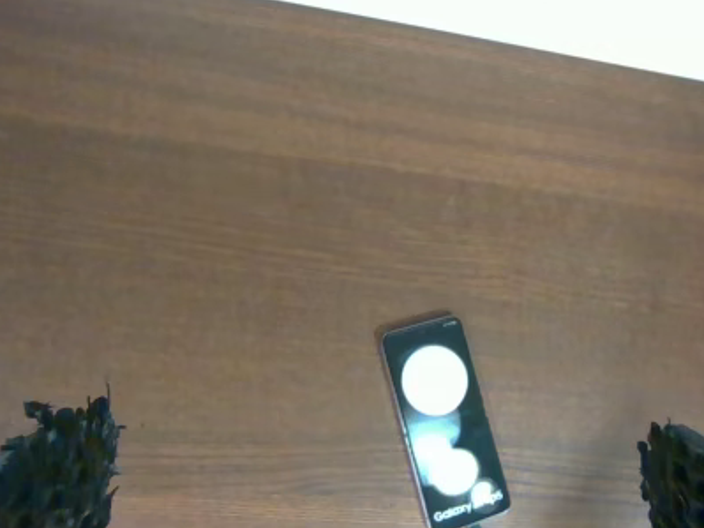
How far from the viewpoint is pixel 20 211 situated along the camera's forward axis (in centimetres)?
46.2

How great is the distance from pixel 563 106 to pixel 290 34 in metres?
0.271

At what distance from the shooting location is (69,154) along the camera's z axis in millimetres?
475

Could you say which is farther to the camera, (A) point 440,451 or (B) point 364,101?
(B) point 364,101

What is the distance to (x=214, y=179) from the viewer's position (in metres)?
0.487

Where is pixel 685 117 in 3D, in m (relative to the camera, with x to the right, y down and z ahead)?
(0.345, -0.151, 0.563)

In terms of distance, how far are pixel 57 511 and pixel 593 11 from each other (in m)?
0.546

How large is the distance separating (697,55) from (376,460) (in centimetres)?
49.1

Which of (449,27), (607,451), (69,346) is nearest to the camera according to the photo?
(69,346)

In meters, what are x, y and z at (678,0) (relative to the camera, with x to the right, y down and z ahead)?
(0.280, -0.226, 0.464)

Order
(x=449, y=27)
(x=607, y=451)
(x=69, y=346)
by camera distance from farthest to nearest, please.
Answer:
(x=449, y=27) → (x=607, y=451) → (x=69, y=346)

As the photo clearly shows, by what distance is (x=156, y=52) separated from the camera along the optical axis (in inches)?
19.68

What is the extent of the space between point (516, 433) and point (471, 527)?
0.083 meters

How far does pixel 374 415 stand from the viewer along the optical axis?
1.539 ft

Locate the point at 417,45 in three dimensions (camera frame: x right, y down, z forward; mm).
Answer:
(63, -208, 535)

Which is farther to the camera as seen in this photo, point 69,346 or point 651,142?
point 651,142

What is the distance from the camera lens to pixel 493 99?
536 millimetres

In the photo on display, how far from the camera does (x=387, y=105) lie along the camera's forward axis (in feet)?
1.705

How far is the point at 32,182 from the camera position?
18.39 inches

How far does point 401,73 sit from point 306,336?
256 mm

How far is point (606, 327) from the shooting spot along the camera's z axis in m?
0.510

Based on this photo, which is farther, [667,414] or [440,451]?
[667,414]

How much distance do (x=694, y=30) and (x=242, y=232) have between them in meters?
0.447
